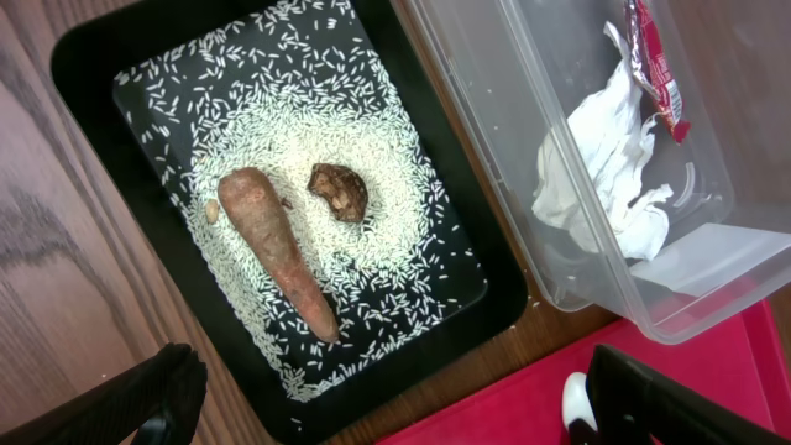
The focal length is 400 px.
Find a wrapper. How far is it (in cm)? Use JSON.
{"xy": [654, 68], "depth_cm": 28.3}
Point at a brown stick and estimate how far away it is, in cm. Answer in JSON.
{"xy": [278, 241], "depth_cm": 24.2}
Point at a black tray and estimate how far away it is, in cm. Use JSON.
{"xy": [100, 74], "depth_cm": 23.6}
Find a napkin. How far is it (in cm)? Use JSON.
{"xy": [607, 161], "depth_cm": 29.3}
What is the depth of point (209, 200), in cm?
26.0
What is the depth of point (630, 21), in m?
0.281
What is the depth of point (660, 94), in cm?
28.4
